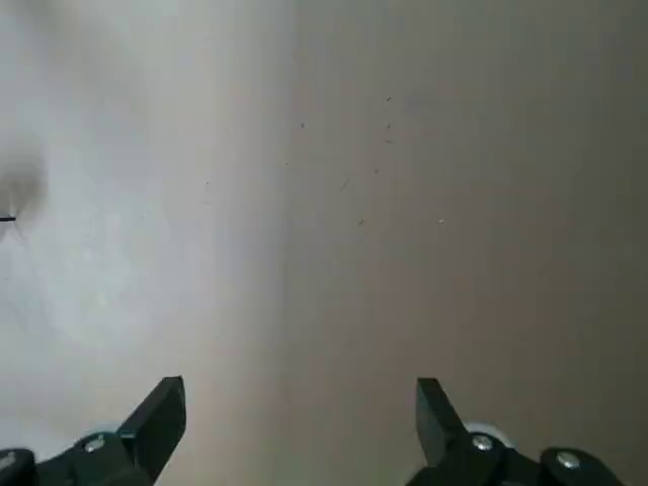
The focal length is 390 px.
**Question:** How far away from the viewer does the surface at (241, 223) sit?
(A) 8 in
(B) 13 in
(C) 22 in
(D) 37 in
**Answer:** (C)

**Question:** Q: distance between the surface at (241, 223) and the surface at (411, 90)?
(A) 12 in
(B) 20 in
**Answer:** (A)

**Question:** What is the distance between the camera and the surface at (612, 64)?
(A) 20 in
(B) 32 in
(C) 81 in
(D) 51 in
**Answer:** (A)

